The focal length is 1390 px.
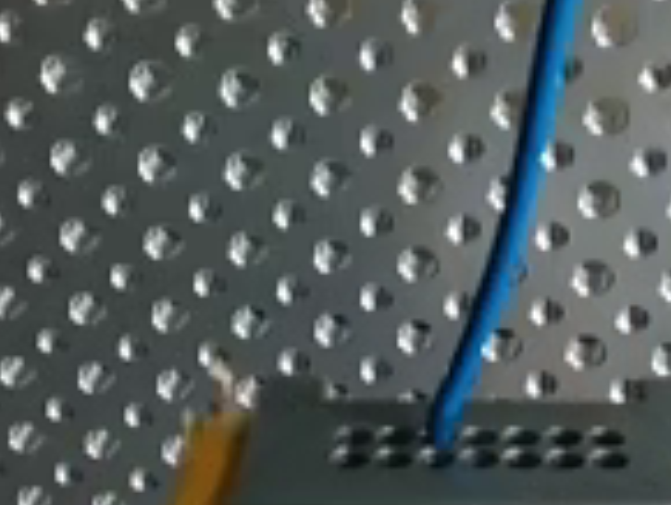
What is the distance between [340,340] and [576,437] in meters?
0.21

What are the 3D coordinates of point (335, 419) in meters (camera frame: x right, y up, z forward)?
(0.000, -0.015, 0.127)

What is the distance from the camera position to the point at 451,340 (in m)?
0.33

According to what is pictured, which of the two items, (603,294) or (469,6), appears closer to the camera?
(469,6)

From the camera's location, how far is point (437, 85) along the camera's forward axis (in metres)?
0.30

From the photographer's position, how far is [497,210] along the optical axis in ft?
1.02

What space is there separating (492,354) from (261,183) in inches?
2.68

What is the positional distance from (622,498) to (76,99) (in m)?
0.23

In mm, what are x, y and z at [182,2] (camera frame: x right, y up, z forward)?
(-32, 53, 301)

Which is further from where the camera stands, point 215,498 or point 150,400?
point 150,400

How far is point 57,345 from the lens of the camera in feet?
1.16

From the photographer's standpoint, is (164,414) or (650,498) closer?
(650,498)

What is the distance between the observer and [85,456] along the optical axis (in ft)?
1.20

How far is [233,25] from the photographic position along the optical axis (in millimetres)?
301

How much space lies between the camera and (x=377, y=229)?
0.32 meters

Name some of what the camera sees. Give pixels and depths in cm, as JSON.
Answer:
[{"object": "connector", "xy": [483, 474], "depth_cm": 11.7}]

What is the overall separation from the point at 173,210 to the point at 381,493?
0.22 meters

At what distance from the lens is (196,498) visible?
0.12 meters
